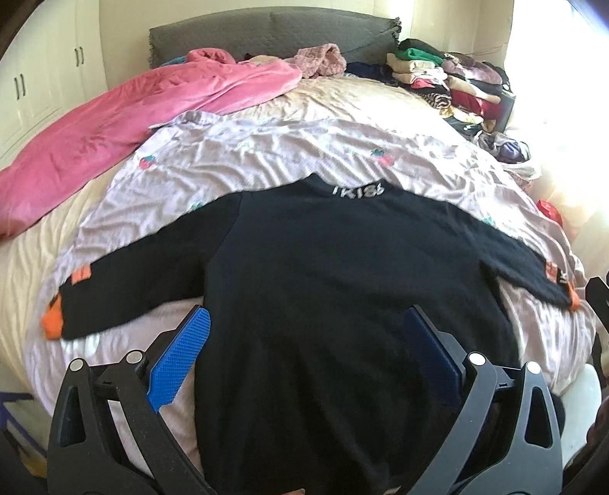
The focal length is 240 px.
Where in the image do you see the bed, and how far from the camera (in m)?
(267, 110), 0.753 m

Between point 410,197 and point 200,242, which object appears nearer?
point 200,242

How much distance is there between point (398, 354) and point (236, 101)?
911mm

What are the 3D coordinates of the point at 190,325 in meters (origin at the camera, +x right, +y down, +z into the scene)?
(-0.050, 0.035, 0.092)

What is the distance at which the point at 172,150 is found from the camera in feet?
1.708

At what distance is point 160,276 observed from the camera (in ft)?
0.875

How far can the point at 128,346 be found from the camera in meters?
0.207

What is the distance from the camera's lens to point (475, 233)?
34.7 cm

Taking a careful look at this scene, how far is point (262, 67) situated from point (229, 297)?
1081 mm

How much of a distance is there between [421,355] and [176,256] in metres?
0.301

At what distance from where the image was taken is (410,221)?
353mm

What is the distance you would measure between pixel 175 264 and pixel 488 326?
422 mm

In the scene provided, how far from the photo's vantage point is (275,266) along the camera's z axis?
285 mm

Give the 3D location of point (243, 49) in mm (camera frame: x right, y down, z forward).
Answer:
(-496, -1603, 1384)

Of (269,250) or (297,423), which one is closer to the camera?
(297,423)

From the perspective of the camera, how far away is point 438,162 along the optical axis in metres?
0.484

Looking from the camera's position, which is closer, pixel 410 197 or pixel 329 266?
pixel 329 266

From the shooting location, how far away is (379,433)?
17.3cm

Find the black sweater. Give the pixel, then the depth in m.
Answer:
[336,306], 0.255 m
